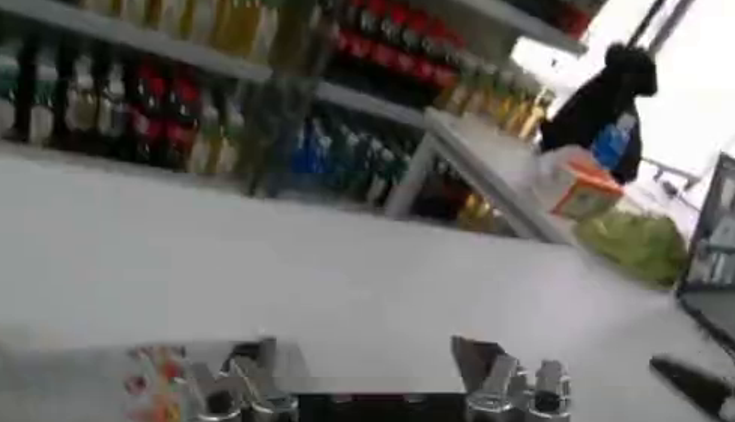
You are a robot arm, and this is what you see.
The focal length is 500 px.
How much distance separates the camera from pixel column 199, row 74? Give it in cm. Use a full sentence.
The depth of pixel column 199, row 74 is 130.8 cm.
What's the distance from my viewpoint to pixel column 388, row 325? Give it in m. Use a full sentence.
The z-distance from the camera to pixel column 388, row 325 is 0.451 m.
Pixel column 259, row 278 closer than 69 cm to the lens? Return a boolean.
True
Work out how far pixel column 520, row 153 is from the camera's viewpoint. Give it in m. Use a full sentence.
In camera coordinates, pixel column 520, row 153 has a depth of 1.321 m.
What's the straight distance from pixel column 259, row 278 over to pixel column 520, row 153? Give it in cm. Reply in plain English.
Straight-line distance, pixel column 259, row 278 to pixel column 520, row 153: 104.2 cm.
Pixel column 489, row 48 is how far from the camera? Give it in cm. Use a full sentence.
Pixel column 489, row 48 appears at a camera distance of 190.6 cm.
